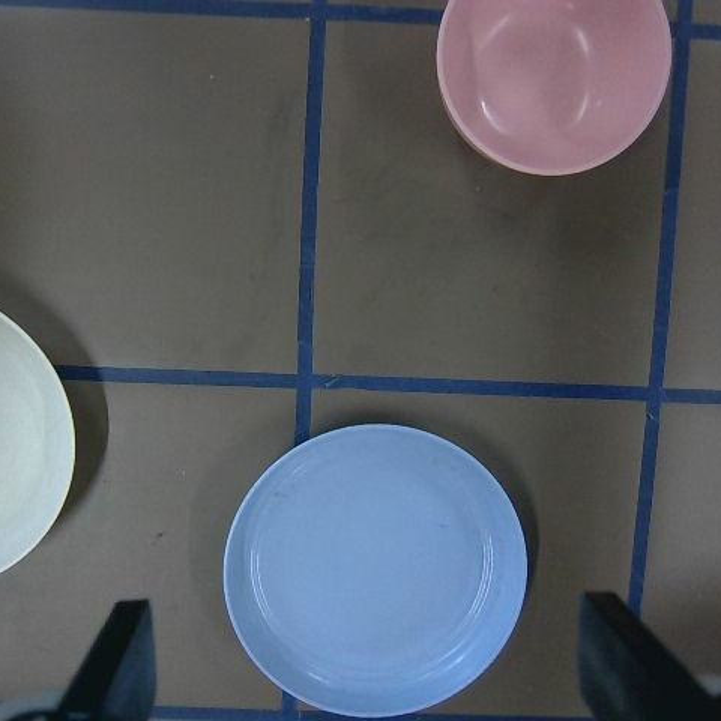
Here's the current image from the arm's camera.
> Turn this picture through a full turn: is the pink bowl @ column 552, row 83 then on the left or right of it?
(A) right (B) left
(A) right
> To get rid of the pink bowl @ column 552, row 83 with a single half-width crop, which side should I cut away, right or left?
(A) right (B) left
(A) right
